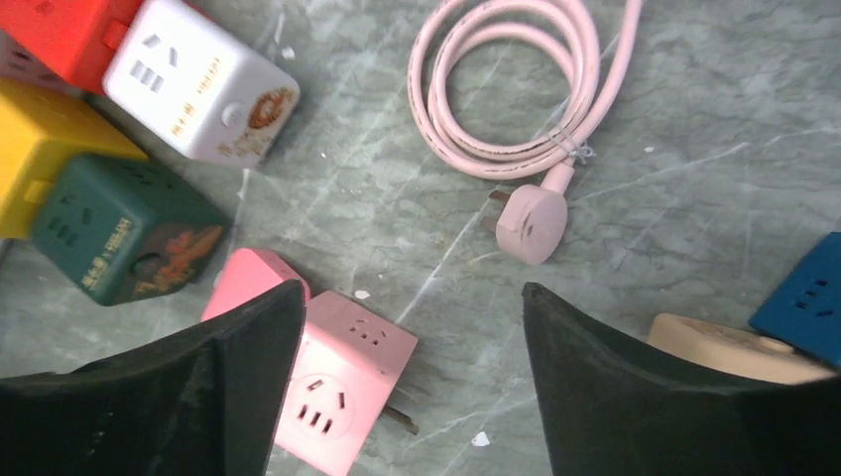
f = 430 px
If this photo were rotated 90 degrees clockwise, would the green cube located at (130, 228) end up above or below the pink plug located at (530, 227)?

above

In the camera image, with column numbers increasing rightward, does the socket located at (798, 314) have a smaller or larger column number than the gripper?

larger

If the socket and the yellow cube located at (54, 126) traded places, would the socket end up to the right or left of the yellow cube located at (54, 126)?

left

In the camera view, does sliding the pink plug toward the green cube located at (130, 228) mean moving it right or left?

left

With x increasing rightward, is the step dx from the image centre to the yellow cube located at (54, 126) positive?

no

